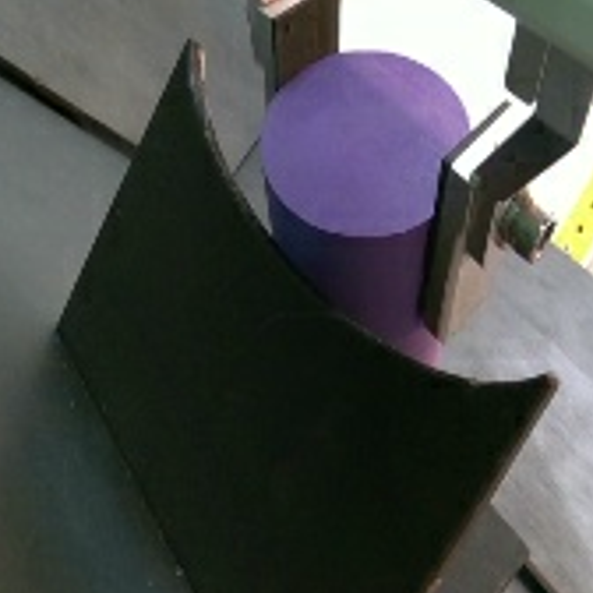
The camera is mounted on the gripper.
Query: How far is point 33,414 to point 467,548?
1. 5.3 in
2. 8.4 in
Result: 1
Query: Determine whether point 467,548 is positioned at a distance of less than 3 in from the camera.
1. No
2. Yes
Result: 1
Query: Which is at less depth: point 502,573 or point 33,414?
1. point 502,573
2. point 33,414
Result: 2
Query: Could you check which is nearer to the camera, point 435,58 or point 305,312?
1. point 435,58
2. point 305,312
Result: 2
